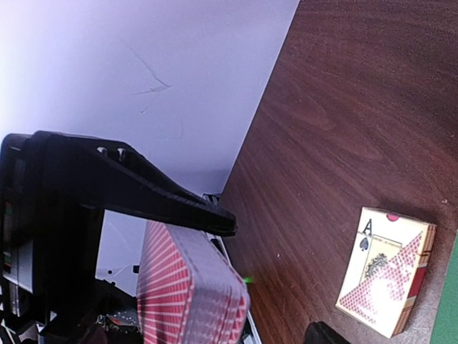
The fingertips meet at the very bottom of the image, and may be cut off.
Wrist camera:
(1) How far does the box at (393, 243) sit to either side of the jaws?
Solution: Right 14.3 cm
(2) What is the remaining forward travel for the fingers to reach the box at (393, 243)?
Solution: Around 8.0 cm
